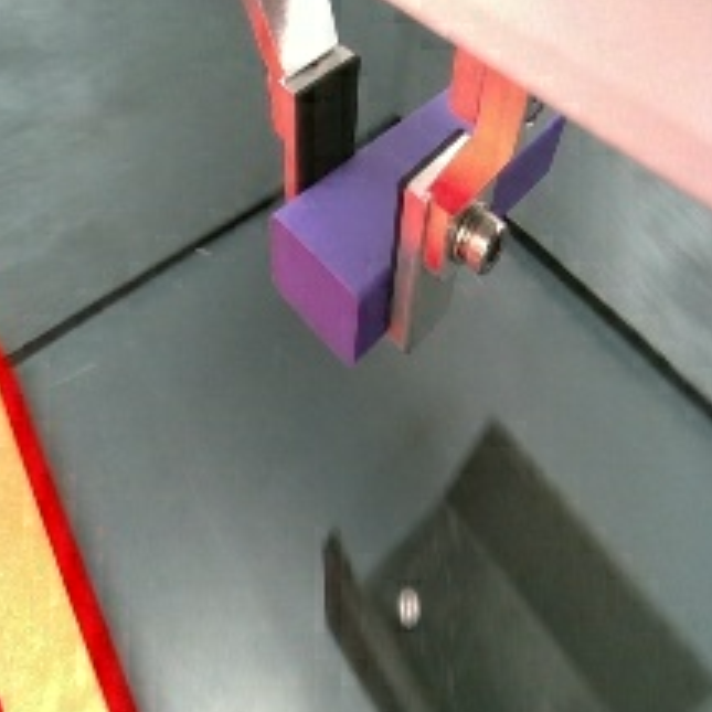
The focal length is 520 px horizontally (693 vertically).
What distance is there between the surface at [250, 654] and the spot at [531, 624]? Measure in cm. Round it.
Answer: 13 centimeters
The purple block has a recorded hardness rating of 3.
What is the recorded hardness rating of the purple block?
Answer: The recorded hardness rating of the purple block is 3.
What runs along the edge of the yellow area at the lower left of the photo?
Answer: A red strip
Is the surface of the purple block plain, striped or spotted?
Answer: Plain
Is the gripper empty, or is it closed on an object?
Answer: The gripper is closed on an object.
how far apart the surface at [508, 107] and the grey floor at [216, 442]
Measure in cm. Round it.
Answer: 23 centimeters
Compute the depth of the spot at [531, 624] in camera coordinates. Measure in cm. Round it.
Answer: 24 centimeters
